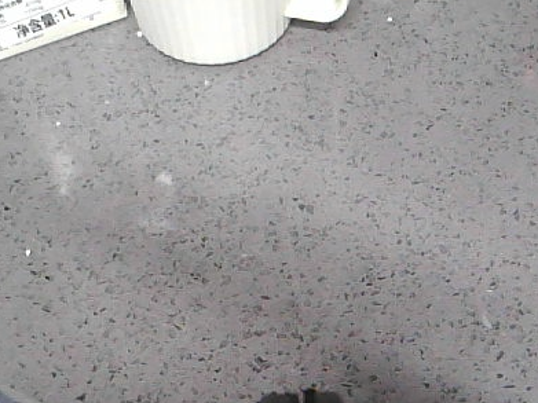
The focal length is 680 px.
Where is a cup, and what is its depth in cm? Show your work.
Location: (207, 14)
Opposite edges: (136, 15), (340, 15)
Size in the image = 340 − 136 = 204 px
True size ≈ 9.1 cm
Depth = focal length × true size / size in the image = 680 × 9.1 / 204 = 30.3 cm
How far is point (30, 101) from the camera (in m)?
0.302
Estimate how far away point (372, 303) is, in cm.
25.0
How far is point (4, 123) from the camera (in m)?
0.295
